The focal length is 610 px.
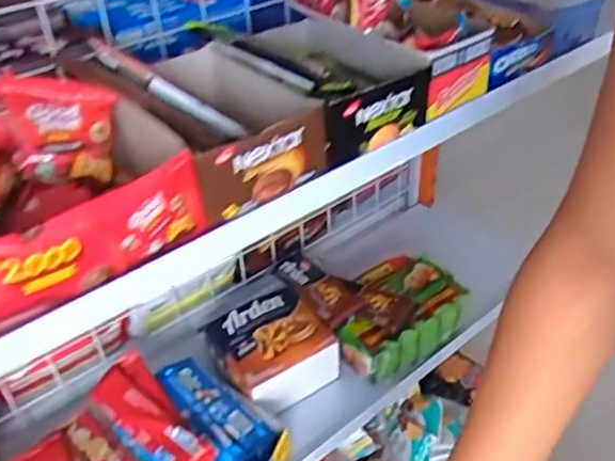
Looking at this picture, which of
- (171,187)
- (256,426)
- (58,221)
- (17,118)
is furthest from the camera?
(256,426)

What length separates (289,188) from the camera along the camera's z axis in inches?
20.62

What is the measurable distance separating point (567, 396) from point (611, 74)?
0.706 ft

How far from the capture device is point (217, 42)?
590mm

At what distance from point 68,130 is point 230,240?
165 millimetres

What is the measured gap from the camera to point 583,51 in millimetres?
747

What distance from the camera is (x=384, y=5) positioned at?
66.0 cm

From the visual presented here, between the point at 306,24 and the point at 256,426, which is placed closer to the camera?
the point at 306,24

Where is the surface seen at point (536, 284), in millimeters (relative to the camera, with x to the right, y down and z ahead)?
(152, 36, 401)

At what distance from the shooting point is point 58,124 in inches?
20.00

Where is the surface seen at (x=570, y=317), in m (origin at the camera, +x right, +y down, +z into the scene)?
(0.171, 0.056, 0.392)

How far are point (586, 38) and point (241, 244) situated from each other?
52.3cm

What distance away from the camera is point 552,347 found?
15.83 inches

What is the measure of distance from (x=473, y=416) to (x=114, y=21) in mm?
562

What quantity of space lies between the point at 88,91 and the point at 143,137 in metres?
0.059

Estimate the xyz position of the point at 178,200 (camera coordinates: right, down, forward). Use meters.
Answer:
(-0.097, -0.023, 0.457)

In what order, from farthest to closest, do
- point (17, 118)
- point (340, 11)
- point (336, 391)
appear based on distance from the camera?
point (336, 391)
point (340, 11)
point (17, 118)

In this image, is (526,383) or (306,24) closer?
(526,383)

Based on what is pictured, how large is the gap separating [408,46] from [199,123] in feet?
0.711

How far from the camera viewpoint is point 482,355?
1.292 metres

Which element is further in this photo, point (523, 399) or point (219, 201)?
point (219, 201)

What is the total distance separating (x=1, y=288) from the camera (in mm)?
396

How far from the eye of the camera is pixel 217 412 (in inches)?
30.09
